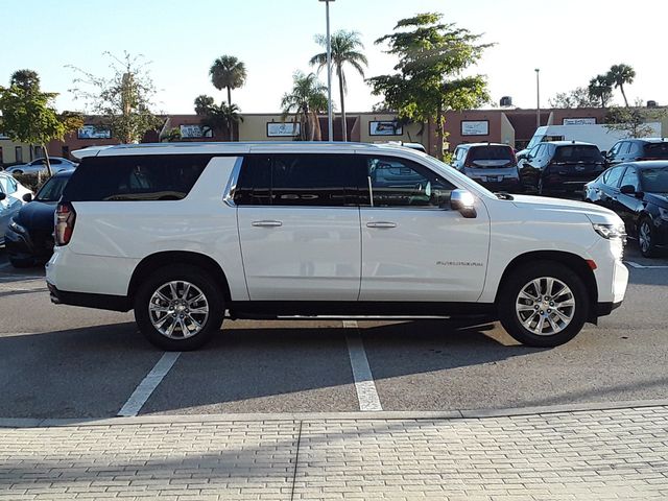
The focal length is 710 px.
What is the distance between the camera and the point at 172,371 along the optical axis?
6.29 meters

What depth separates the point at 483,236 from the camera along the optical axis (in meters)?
6.62

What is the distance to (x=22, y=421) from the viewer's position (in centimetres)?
508

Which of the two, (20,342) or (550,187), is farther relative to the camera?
(550,187)

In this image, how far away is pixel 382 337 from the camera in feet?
24.2

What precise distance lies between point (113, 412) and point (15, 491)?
1334mm

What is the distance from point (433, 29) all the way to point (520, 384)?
26589 millimetres

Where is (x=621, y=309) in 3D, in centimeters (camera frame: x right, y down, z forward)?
(346, 71, 857)

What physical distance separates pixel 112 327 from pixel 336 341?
8.60 feet

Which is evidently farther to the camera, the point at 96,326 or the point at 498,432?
the point at 96,326

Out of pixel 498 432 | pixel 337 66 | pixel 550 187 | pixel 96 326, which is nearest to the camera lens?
pixel 498 432

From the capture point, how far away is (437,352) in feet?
22.3

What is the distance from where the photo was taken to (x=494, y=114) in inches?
2191

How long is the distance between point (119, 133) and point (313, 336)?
15.9m

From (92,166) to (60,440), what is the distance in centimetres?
301

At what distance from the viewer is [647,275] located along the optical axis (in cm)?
1078

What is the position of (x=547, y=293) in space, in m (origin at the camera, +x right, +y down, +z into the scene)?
(2.03, 0.41, 6.75)

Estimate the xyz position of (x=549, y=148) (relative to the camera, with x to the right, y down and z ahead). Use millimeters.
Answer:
(6378, -3011, 21062)

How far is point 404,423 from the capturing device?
16.1 ft

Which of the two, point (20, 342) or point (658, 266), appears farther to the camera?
point (658, 266)

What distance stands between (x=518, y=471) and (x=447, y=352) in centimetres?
269

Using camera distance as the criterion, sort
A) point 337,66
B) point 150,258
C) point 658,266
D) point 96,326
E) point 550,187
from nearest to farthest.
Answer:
point 150,258, point 96,326, point 658,266, point 550,187, point 337,66

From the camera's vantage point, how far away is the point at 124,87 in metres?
21.4
